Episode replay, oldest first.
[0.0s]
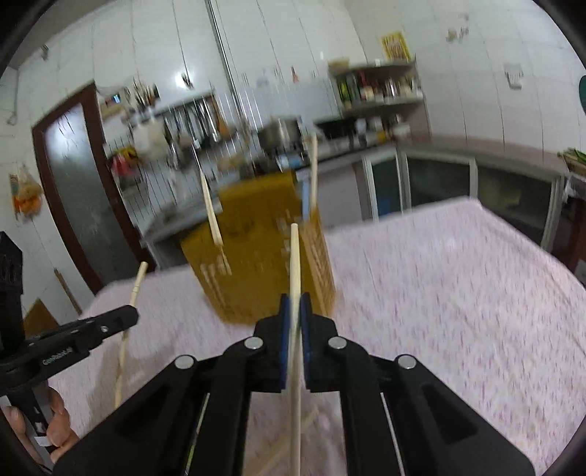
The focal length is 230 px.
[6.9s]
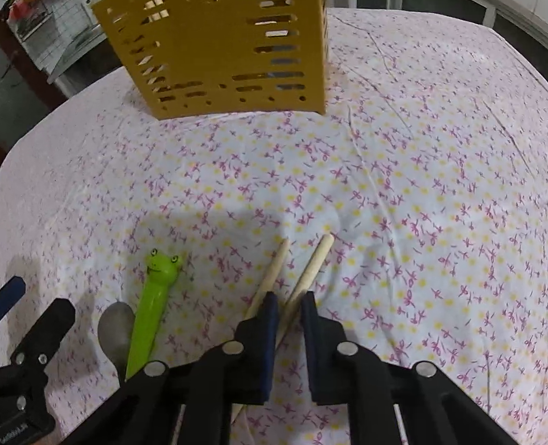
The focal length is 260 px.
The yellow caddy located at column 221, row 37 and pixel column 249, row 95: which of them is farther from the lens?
pixel column 249, row 95
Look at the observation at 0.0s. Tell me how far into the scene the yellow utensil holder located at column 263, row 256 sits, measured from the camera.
21.5 centimetres
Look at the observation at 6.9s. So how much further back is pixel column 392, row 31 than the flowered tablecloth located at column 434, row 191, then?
8.5 centimetres
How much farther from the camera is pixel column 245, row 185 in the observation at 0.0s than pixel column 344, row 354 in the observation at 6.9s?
20.6 centimetres
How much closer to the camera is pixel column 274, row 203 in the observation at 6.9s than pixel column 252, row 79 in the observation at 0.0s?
112.4 centimetres
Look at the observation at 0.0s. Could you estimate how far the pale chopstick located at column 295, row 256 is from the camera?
14.6 centimetres
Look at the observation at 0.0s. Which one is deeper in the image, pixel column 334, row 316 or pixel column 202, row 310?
pixel column 202, row 310
